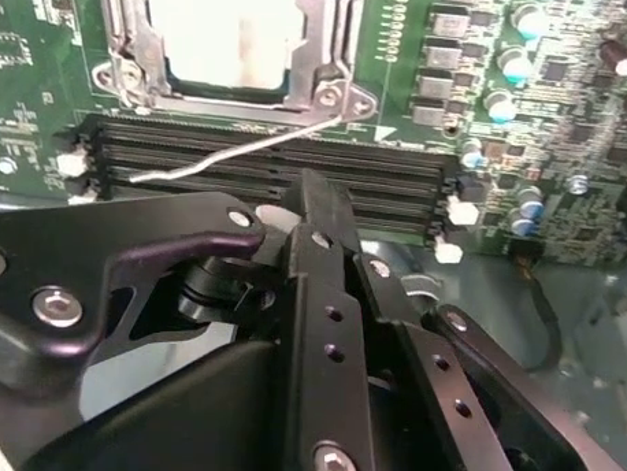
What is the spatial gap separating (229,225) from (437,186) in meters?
0.12

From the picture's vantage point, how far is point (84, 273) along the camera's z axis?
7.6cm

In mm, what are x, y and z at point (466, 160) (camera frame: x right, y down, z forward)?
(54, -27, 196)

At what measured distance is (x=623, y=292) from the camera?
22.6 centimetres

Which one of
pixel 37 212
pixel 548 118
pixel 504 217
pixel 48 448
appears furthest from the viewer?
pixel 504 217

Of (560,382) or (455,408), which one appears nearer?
(455,408)

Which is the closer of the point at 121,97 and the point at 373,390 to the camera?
the point at 373,390

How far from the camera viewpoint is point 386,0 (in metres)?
0.17

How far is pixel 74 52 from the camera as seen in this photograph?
19.0 centimetres

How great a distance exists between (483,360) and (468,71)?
10.8 centimetres

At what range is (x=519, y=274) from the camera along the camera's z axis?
0.23 meters

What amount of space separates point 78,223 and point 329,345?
4.4 cm

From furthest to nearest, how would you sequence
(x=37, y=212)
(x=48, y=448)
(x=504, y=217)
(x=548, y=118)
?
(x=504, y=217) → (x=548, y=118) → (x=37, y=212) → (x=48, y=448)

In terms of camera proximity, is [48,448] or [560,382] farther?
[560,382]

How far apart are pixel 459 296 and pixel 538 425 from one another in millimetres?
125

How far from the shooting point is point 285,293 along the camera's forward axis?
0.323ft

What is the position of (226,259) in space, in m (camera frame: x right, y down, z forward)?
(-0.017, 0.005, 0.106)

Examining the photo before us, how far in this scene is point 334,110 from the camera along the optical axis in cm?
19.3

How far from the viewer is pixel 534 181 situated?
0.21 m

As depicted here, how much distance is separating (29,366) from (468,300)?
0.606ft

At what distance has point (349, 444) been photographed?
6.7cm

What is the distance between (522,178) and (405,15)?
0.257 feet

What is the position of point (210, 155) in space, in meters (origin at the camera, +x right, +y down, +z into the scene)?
(-0.041, -0.032, 0.213)
